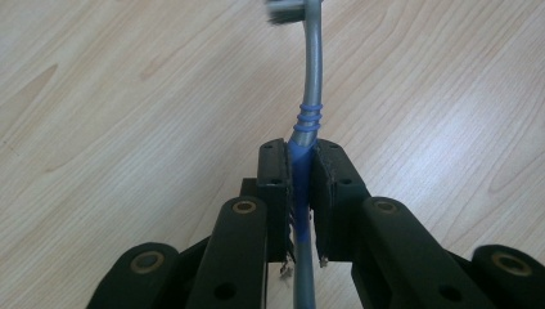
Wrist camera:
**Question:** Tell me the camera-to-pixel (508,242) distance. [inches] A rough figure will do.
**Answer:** It's roughly 7 in from the lens.

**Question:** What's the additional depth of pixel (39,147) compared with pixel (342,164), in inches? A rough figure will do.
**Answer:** Around 4 in, I think.

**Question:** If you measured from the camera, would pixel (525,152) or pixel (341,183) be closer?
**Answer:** pixel (341,183)

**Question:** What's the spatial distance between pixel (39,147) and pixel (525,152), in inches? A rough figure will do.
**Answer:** It's about 13 in.

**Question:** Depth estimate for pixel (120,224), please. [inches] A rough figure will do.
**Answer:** 7 in from the camera.

